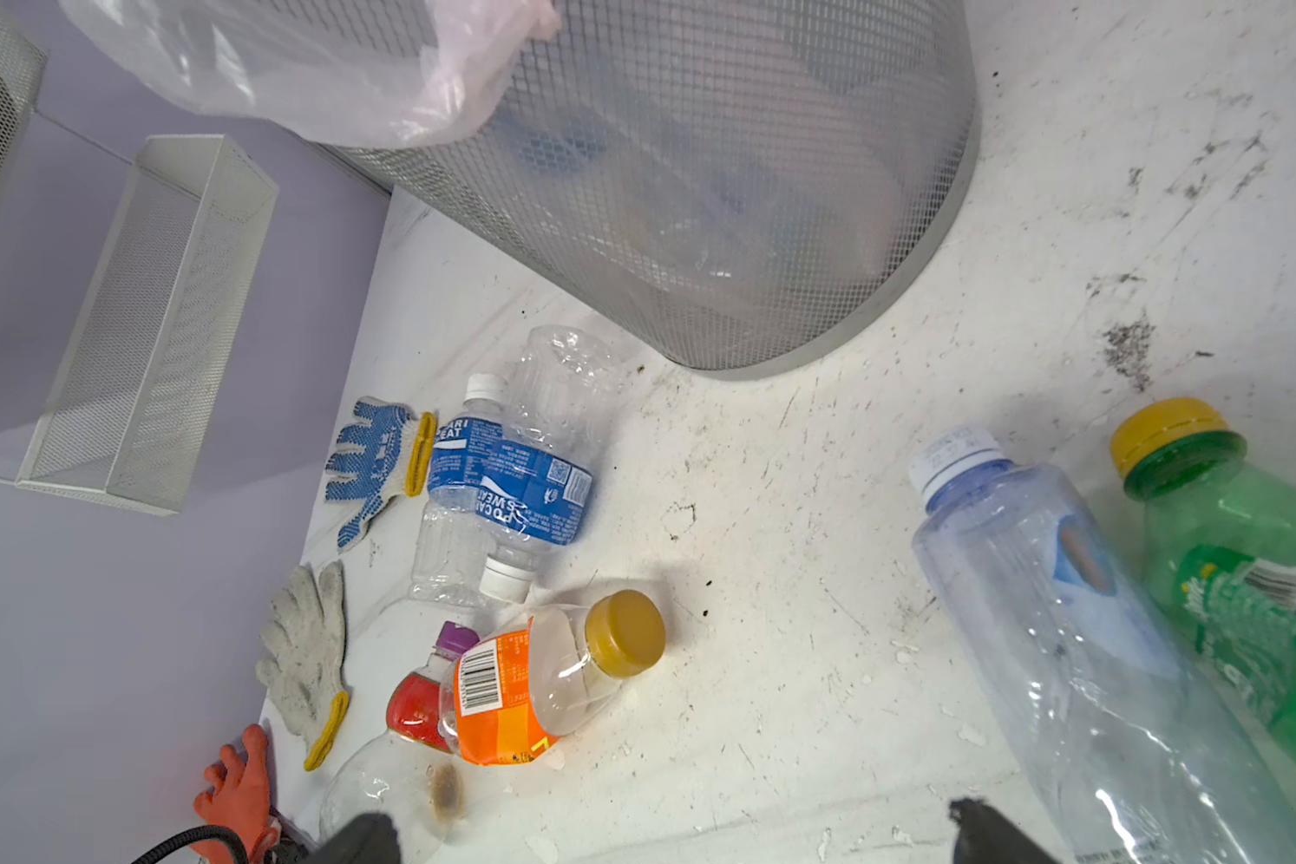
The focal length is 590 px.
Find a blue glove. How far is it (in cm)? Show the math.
Pixel: (373, 457)
Opposite edges: (345, 549), (382, 402)
Size in pixels = sqrt((382 - 345)^2 + (549 - 402)^2) = 152 px
Actual size: about 14.9 cm
Depth = focal length * actual size / size in pixels = 590 * 14.9 / 152 = 57.8 cm
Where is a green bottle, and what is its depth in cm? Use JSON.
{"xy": [1275, 579], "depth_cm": 15.4}
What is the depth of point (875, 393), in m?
0.285
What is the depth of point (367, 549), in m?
0.578
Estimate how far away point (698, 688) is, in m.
0.305
